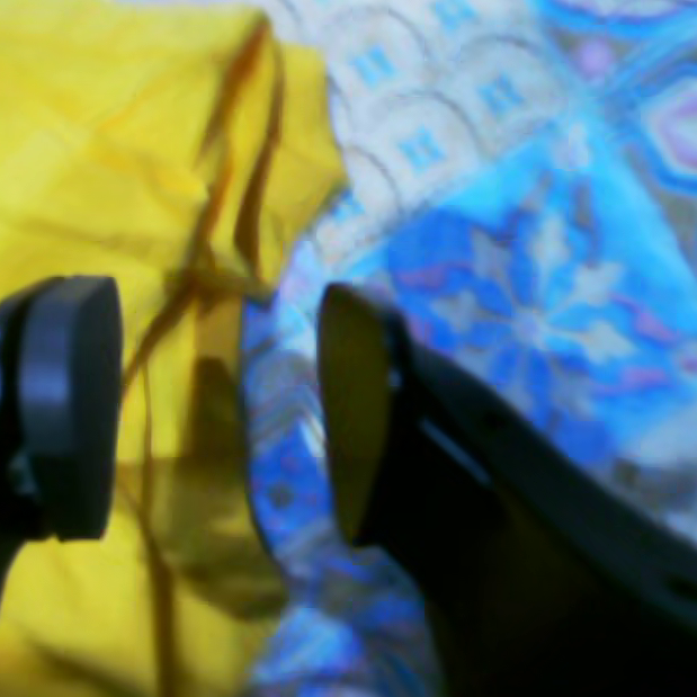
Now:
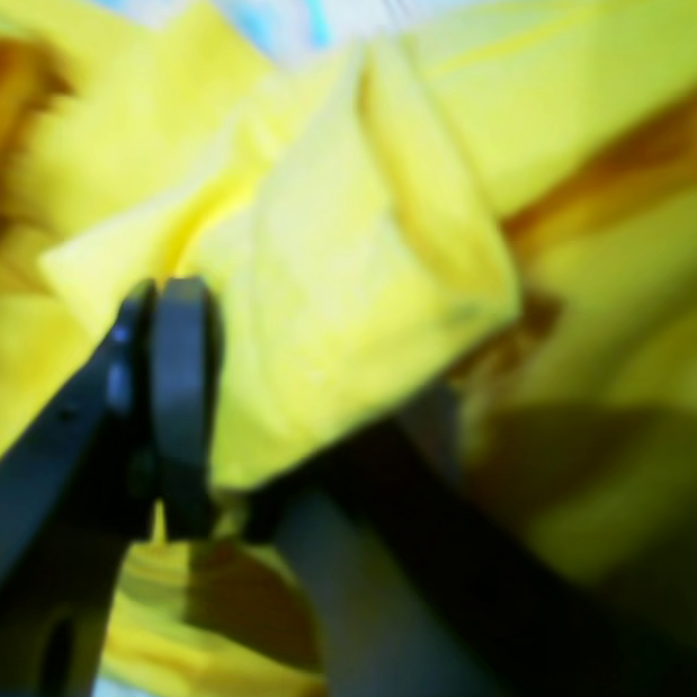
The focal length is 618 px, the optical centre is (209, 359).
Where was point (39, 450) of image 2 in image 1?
on the gripper
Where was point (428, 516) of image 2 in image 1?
on the gripper
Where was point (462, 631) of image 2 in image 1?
on the gripper
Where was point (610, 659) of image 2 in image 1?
on the gripper
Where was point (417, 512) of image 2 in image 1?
on the gripper
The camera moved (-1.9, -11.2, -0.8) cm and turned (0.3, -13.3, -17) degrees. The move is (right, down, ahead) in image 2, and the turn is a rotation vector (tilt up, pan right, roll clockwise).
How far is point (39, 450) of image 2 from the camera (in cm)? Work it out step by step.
Same point in image 1: it moves with the camera, so can't triangulate
Depth by eye ≈ 7.8 cm
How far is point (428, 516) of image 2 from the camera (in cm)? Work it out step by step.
Same point in image 1: it moves with the camera, so can't triangulate
Depth by eye ≈ 6.9 cm
